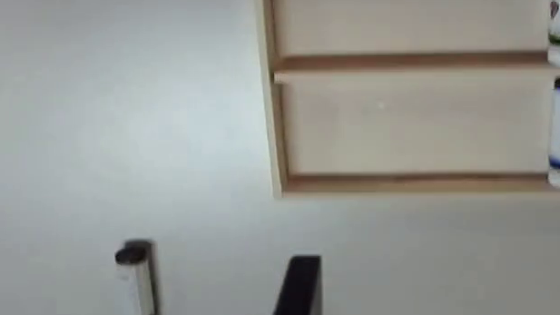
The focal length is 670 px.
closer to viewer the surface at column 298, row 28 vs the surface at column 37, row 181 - The surface at column 298, row 28.
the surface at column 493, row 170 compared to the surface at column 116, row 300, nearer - The surface at column 493, row 170.
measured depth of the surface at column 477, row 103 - 46.8 centimetres.
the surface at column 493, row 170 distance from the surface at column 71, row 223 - 33.1 centimetres.
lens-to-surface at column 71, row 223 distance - 55.1 centimetres.
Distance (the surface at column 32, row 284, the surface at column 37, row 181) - 9.5 centimetres.
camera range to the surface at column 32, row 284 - 57.6 centimetres.
